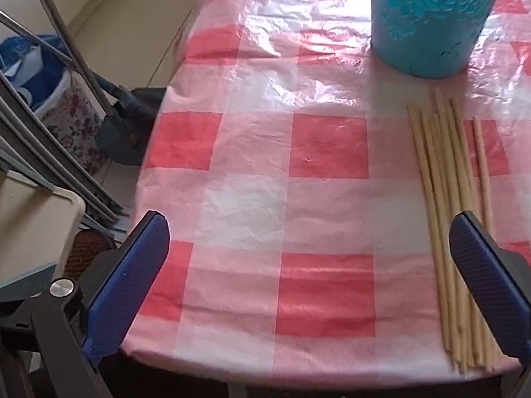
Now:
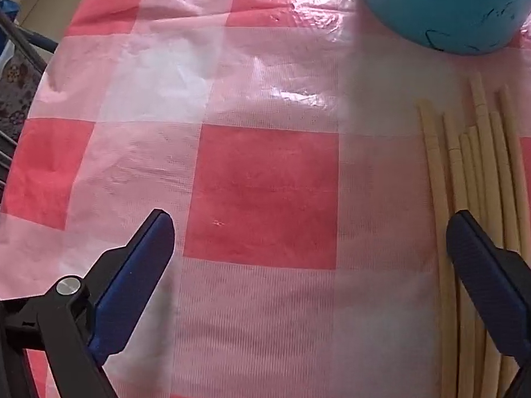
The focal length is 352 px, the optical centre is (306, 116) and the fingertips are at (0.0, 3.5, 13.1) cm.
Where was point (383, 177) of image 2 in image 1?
[390, 138]
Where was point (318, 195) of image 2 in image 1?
[358, 146]
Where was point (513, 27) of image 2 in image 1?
[460, 61]
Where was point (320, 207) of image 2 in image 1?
[359, 151]
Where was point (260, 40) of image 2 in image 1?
[318, 72]
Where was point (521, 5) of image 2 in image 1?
[460, 48]
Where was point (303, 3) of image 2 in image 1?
[340, 52]
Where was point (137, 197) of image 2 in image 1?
[257, 150]
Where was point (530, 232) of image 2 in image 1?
[470, 166]
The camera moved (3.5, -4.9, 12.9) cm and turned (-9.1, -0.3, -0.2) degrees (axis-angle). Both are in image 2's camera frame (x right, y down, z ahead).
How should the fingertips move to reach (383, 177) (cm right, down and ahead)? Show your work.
In image 1: (390, 138)
Lens distortion: small
Without the rotation = (390, 138) rotated by (9.1, 0.3, 0.2) degrees = (392, 82)
Disparity in y = 82 − 177 = -95 px
Pixels from centre = 82 − 116 = -34 px
Depth = (focal length × move down − pixels from centre × move ahead) ÷ disparity = (352 × (-4.9) − (-34) × 12.9) ÷ (-95) = (-1724.8 − (-438.6)) ÷ (-95) = -1286.2 ÷ (-95) = 13.5 cm
Right of the camera = (x − centre x) × depth ÷ focal length = (383 − 306) × 13.5 ÷ 352 = 3.0 cm
Down from the camera = (y − centre y) × depth ÷ focal length = (177 − 116) × 13.5 ÷ 352 = 2.3 cm
From the fingertips = (right, down, depth) − fingertips = (3.0, 2.3, 13.5) − (0.0, 3.5, 13.1) = (3.0, -1.2, 0.4) cm
Is that point where the fingertips would close? maybe
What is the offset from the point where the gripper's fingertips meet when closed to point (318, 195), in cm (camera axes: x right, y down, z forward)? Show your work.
In image 1: (358, 146)
Lens distortion: small
Without the rotation = (358, 146) rotated by (9.1, 0.3, 0.2) degrees = (360, 90)
Disparity in y = 90 − 195 = -105 px
Pixels from centre = 90 − 116 = -26 px
Depth = (focal length × move down − pixels from centre × move ahead) ÷ disparity = (352 × (-4.9) − (-26) × 12.9) ÷ (-105) = (-1724.8 − (-335.4)) ÷ (-105) = -1389.4 ÷ (-105) = 13.2 cm
Right of the camera = (x − centre x) × depth ÷ focal length = (318 − 306) × 13.2 ÷ 352 = 0.4 cm
Down from the camera = (y − centre y) × depth ÷ focal length = (195 − 116) × 13.2 ÷ 352 = 3.0 cm
From the fingertips = (right, down, depth) − fingertips = (0.4, 3.0, 13.2) − (0.0, 3.5, 13.1) = (0.4, -0.5, 0.1) cm
Is that point where the fingertips would close? yes
